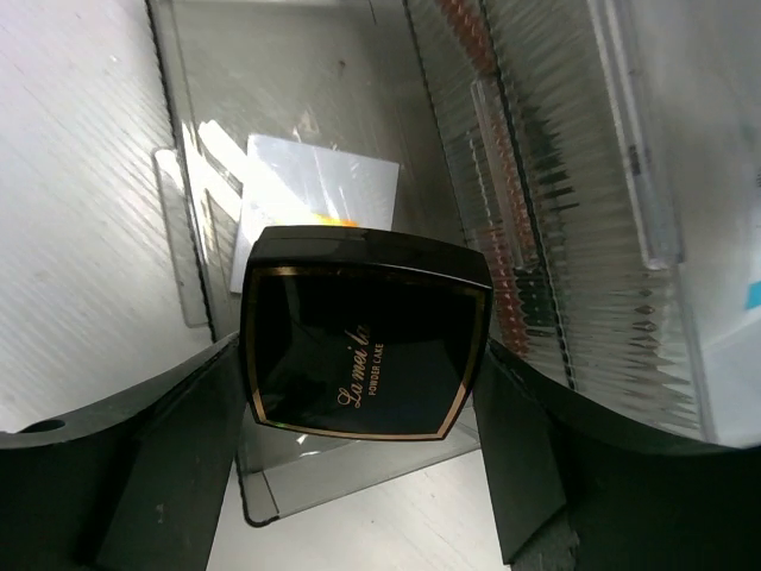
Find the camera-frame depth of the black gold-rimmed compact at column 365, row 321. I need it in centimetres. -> About 12.1 centimetres
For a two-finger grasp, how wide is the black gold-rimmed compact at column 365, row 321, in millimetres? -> About 65 millimetres
